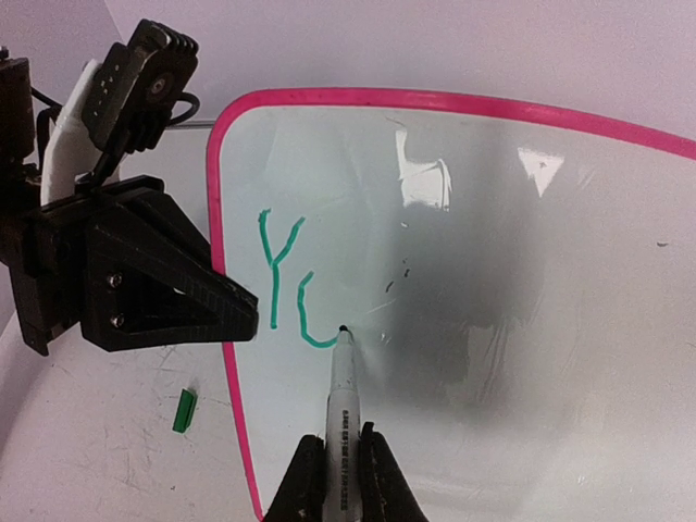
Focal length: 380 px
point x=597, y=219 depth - 9.6 centimeters.
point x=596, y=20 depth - 30.7 centimeters.
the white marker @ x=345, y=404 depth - 10.5 centimeters.
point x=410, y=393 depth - 13.7 centimeters.
